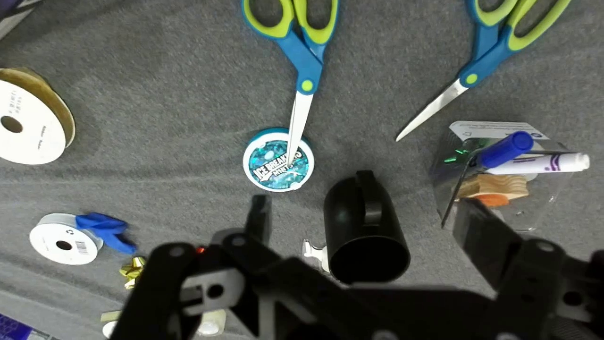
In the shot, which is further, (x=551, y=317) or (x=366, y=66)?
(x=366, y=66)

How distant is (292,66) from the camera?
33.5 cm

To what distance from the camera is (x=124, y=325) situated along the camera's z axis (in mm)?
79

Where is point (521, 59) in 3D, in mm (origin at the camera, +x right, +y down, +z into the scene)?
(208, -107, 329)

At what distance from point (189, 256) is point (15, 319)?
0.731m

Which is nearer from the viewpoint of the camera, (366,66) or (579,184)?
(366,66)

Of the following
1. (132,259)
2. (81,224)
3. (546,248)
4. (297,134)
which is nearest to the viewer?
(546,248)

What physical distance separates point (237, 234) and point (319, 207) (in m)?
0.335

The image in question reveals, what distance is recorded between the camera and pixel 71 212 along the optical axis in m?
0.447

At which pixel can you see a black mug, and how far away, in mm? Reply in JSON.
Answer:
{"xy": [363, 212], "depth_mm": 352}

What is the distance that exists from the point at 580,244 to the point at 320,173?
15.81 inches

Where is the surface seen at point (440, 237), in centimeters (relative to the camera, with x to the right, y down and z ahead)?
(19.6, 9.3, 49.0)

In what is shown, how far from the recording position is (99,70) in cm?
33.5

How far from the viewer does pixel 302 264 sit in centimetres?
9.6

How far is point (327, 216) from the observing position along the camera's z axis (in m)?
0.391

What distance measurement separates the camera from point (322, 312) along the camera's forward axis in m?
0.077

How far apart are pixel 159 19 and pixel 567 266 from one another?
332mm

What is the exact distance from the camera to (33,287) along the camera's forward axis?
545 mm
